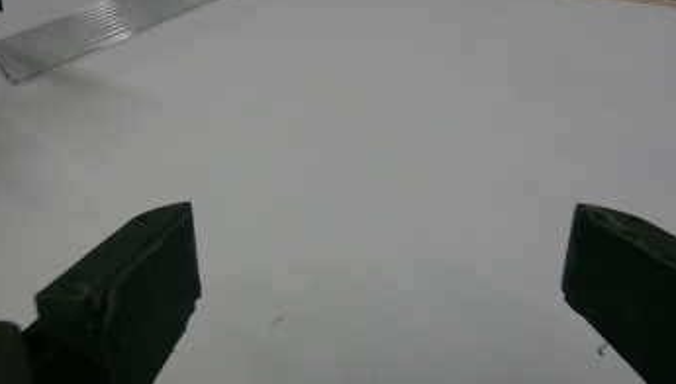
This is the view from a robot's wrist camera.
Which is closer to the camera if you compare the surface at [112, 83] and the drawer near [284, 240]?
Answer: No drawer in this image
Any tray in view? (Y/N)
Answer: Y
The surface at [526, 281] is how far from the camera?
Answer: ~0.168 metres
